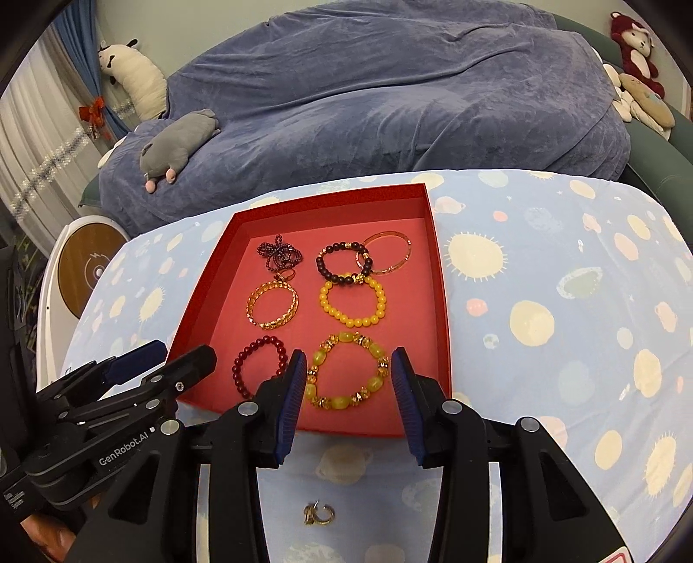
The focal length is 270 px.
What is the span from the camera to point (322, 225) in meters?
0.325

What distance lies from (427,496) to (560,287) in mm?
224

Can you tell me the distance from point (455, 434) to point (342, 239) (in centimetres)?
26.6

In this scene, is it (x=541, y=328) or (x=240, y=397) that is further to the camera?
(x=240, y=397)

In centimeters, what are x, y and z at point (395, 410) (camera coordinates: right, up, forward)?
(3.6, -9.1, 18.8)

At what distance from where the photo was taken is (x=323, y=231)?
324 mm

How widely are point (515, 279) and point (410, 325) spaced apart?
11.5 cm

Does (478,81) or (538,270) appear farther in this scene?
(478,81)

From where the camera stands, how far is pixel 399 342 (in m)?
0.221

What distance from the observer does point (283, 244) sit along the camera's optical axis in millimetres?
329

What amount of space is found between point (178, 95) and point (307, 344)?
1680mm

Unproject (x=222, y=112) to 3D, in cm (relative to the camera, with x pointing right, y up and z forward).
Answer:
(-62.4, 88.9, 101.2)

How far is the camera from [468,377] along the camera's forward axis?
188 mm

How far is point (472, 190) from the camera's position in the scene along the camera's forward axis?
311mm

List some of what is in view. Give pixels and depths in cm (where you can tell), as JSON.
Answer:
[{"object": "dark red bead bracelet", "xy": [241, 359]}, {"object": "red tray", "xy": [441, 303], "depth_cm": 18.8}]

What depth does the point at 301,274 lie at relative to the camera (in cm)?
29.2

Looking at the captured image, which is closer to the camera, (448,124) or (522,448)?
(522,448)

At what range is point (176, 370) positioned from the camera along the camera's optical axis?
0.118 metres
